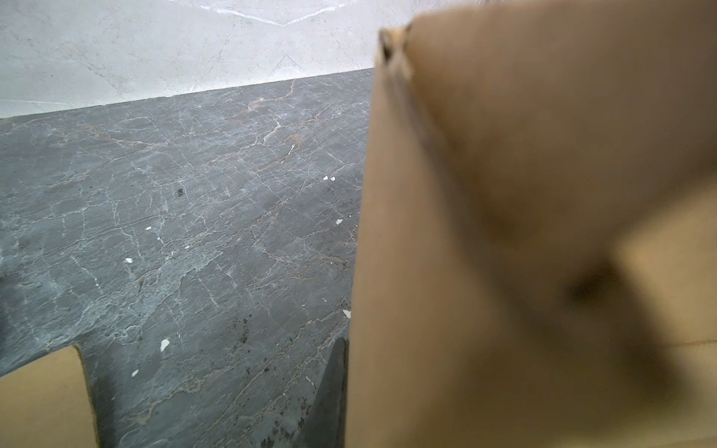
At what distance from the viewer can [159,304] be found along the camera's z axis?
0.161 m

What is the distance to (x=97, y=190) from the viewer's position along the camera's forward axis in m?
0.211

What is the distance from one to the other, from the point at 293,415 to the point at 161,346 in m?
0.087

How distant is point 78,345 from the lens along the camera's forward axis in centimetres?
14.3

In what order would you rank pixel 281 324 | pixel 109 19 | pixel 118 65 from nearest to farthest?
pixel 281 324 → pixel 109 19 → pixel 118 65

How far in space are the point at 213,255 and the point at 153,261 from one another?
3.9cm

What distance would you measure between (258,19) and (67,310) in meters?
0.360

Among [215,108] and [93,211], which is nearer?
[93,211]

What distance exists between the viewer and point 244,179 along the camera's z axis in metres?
0.239

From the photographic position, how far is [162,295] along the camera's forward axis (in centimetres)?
16.5

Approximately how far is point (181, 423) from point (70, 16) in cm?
37.9

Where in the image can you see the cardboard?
(523, 232)

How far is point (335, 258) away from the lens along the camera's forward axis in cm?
19.7

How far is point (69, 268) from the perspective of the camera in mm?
169

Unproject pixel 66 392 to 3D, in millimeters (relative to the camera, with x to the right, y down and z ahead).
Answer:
(-138, 80, 119)

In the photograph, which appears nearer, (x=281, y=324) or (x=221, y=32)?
(x=281, y=324)

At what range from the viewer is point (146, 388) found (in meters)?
0.135

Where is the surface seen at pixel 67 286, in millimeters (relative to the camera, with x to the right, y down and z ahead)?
(-187, 45, 162)
